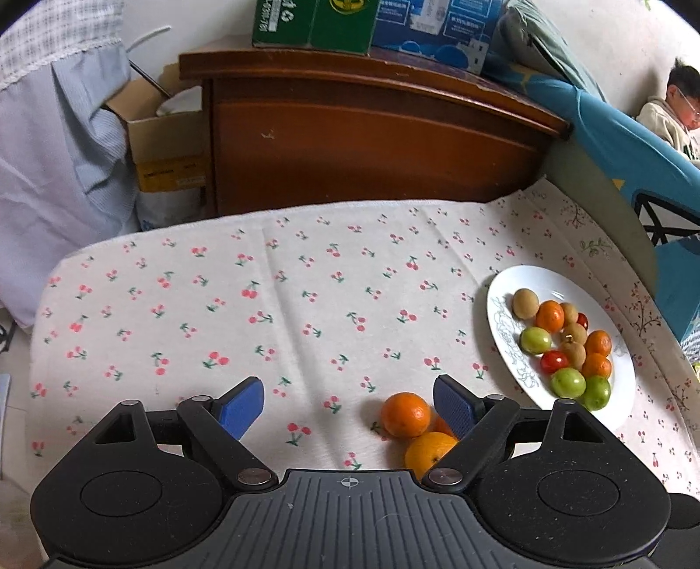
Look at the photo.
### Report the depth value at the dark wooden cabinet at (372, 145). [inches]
Approximately 13.5 inches.

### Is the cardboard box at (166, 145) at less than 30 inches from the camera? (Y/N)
Y

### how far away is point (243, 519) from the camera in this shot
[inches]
It's 1.9 inches away.

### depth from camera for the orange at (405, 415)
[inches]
It's roughly 7.3 inches from the lens.

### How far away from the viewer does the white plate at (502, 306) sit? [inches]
11.2 inches or so.

